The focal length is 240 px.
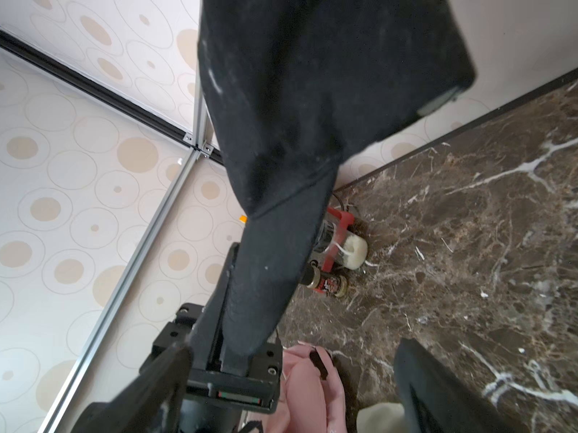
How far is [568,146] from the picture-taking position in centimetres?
24.9

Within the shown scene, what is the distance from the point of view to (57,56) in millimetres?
654

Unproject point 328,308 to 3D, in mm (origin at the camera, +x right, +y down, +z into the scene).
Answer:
(85, 183, 517)

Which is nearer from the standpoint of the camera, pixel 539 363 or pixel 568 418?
pixel 568 418

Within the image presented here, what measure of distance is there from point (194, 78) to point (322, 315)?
56.7 centimetres

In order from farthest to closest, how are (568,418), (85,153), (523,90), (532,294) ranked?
(85,153), (523,90), (532,294), (568,418)

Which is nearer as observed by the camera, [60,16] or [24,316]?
[60,16]

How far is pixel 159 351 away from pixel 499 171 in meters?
0.418

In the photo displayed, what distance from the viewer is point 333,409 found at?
357 millimetres

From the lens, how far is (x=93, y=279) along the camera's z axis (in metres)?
0.636

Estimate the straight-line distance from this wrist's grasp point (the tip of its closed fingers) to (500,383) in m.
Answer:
0.256

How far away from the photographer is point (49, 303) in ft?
1.951

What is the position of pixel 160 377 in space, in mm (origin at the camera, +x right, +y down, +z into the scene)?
(-40, 47, 77)

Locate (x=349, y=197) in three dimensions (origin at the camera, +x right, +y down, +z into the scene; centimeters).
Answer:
(15.9, -4.6, 62.4)

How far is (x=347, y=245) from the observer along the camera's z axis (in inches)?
18.34

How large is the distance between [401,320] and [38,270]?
2.637ft

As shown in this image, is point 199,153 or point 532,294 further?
point 199,153

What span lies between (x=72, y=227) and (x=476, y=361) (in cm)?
85.4

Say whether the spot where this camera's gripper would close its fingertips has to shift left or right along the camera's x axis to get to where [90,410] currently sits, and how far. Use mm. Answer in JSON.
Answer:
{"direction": "left", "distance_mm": 152}

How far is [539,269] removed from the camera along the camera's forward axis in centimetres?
23.2

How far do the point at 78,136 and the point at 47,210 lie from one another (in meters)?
0.199

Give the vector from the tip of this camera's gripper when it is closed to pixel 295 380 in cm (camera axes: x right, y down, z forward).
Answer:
(0.8, 20.4, 30.8)

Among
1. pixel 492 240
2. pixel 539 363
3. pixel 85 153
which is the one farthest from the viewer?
pixel 85 153

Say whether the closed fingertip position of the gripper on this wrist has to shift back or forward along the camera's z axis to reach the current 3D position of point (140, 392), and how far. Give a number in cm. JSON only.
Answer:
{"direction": "back", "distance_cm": 2.7}

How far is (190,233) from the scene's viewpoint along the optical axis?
29.53 inches

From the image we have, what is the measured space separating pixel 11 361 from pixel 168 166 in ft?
1.791

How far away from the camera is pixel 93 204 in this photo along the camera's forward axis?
66.2 cm
